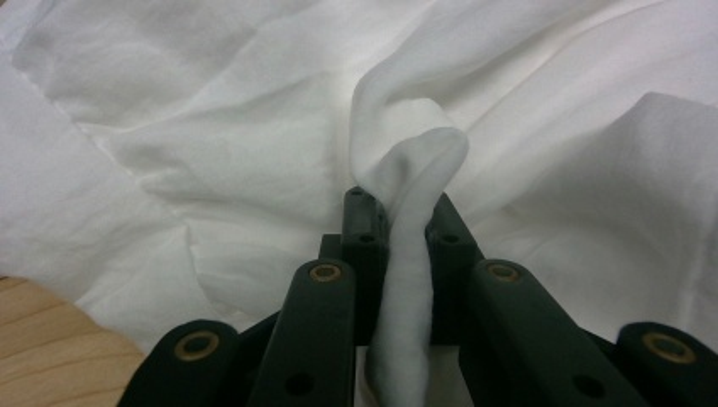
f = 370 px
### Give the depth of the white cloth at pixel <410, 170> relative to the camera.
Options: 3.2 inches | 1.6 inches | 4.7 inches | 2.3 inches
4.7 inches

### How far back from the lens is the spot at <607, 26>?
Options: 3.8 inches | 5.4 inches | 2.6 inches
5.4 inches

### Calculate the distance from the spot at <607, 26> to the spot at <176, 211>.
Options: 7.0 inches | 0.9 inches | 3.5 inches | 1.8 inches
7.0 inches

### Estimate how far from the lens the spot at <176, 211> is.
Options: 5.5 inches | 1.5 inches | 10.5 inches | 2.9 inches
5.5 inches

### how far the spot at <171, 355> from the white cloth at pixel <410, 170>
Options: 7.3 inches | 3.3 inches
3.3 inches

